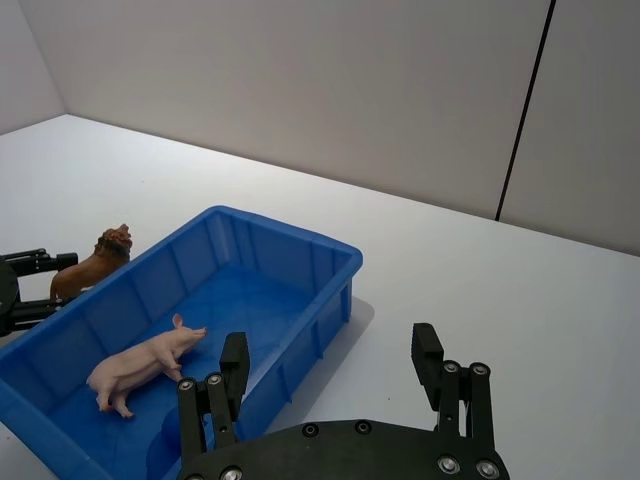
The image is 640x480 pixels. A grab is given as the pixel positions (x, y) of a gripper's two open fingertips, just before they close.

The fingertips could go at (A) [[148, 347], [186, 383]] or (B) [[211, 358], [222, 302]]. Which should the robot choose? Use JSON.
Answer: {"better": "A", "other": "slips"}

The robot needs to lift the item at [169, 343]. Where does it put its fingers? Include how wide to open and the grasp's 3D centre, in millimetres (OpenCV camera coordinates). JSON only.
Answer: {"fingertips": [[170, 386], [189, 323]], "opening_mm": 66, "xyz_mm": [-121, 98, 343]}

